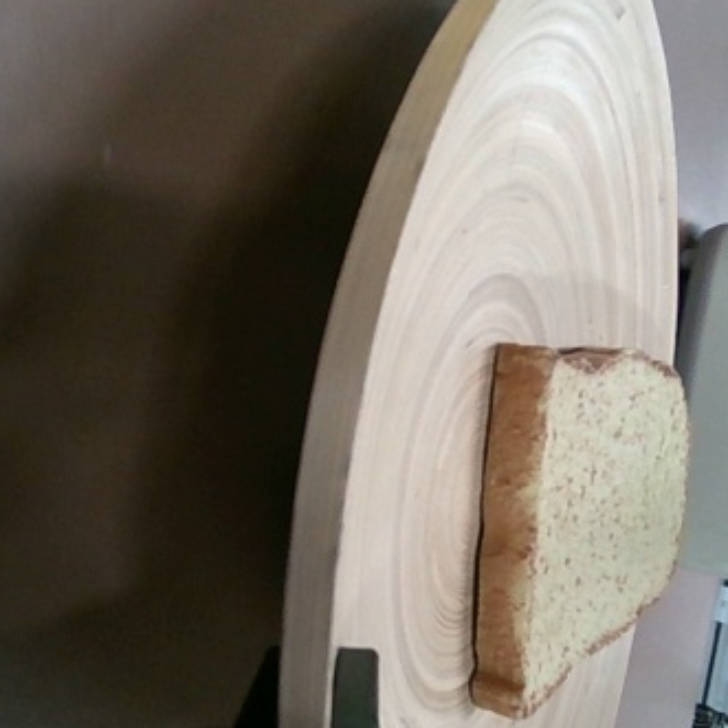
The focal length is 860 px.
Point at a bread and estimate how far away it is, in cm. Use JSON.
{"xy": [594, 511], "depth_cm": 28.1}
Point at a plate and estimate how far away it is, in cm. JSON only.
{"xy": [539, 267], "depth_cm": 25.6}
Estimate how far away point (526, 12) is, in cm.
18.4
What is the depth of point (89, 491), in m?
0.153
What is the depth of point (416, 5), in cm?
22.4
